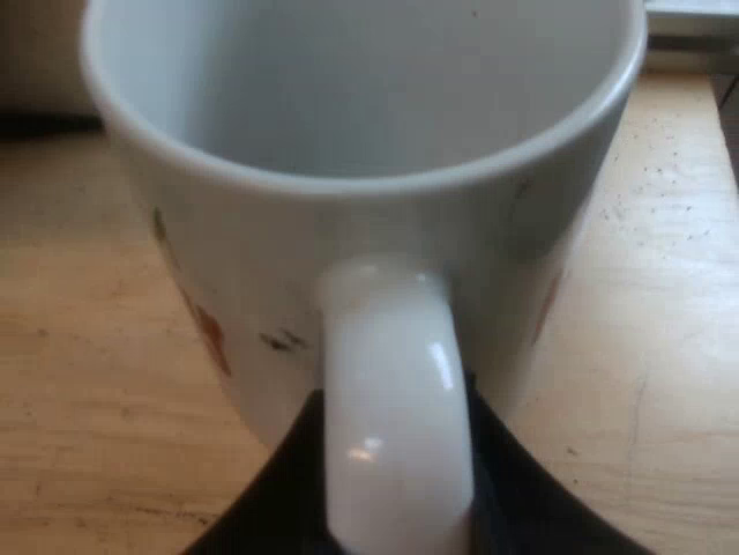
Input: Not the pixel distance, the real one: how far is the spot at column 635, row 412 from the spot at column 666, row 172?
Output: Around 103 mm.
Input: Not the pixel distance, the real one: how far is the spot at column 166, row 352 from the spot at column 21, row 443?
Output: Around 51 mm.
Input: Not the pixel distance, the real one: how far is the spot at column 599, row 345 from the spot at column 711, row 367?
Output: Around 38 mm.
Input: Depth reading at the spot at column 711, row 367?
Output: Around 244 mm.
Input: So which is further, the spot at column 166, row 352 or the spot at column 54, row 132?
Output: The spot at column 54, row 132.
